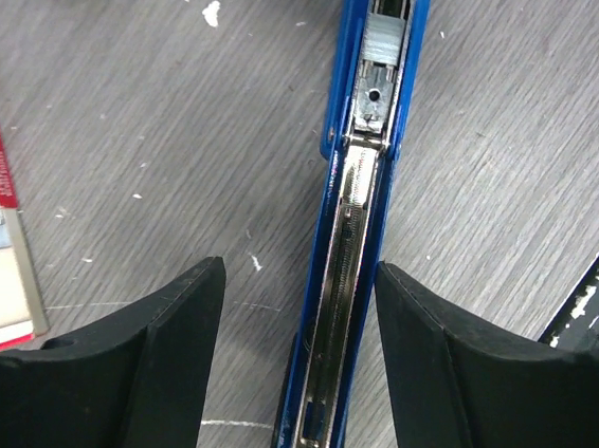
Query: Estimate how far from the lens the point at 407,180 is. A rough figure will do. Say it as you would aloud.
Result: One hundred seventy-two millimetres
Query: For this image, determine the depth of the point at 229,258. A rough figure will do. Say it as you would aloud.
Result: One hundred seventy-four millimetres
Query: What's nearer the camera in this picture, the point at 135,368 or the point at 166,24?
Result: The point at 135,368
